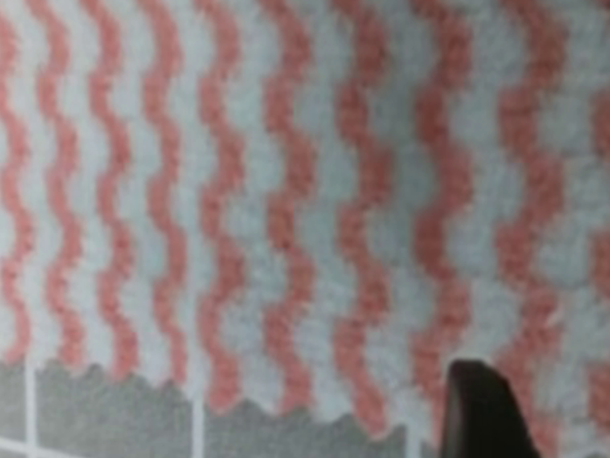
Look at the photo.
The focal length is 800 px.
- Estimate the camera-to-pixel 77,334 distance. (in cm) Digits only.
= 18.0
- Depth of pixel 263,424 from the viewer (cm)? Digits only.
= 16.3
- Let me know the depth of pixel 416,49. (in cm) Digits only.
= 13.9
